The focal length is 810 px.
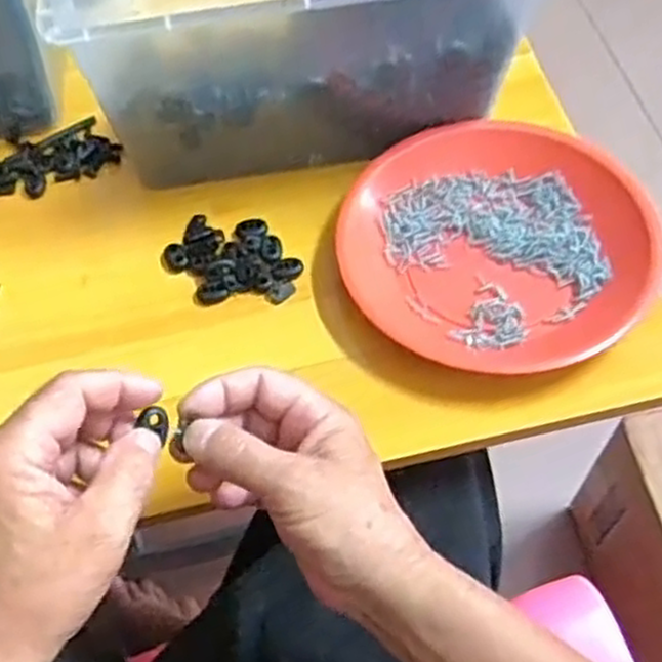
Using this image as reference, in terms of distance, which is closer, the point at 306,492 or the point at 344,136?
the point at 306,492

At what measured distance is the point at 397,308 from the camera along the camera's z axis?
1.700 feet

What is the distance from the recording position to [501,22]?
528 mm

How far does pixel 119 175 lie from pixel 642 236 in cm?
36.4

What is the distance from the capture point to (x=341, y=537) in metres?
0.35

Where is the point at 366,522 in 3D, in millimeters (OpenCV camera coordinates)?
(16, 84, 351)

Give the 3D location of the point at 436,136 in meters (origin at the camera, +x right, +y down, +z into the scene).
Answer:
(0.071, -0.130, 0.578)

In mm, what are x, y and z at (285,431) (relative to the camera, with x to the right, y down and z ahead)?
(-22, 50, 394)

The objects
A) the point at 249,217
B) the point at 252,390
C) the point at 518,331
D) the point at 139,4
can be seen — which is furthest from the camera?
the point at 139,4

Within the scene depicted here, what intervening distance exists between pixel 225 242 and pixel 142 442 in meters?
0.23

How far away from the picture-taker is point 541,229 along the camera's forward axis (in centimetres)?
54.6

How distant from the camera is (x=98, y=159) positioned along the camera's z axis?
0.60 metres

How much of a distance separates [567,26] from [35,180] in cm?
118.7

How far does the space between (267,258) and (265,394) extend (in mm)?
171

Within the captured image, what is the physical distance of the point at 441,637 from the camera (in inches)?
13.67

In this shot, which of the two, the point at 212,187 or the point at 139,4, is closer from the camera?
the point at 212,187

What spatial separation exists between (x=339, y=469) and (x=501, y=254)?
23.6 centimetres

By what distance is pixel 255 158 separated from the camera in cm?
59.9

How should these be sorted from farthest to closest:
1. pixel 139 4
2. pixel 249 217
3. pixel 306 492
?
pixel 139 4 > pixel 249 217 > pixel 306 492

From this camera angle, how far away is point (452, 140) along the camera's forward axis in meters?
0.58

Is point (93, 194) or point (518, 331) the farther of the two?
point (93, 194)

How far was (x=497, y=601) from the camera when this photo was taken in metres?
0.36

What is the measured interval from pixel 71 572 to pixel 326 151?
0.38 m
